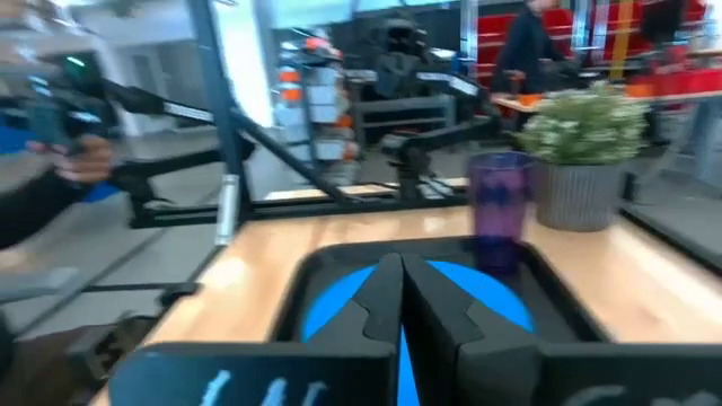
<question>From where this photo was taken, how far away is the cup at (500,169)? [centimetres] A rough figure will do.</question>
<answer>That's 46 cm.</answer>
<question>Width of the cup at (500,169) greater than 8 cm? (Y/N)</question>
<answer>N</answer>
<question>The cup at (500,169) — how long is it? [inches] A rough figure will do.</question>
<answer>Roughly 7 in.</answer>
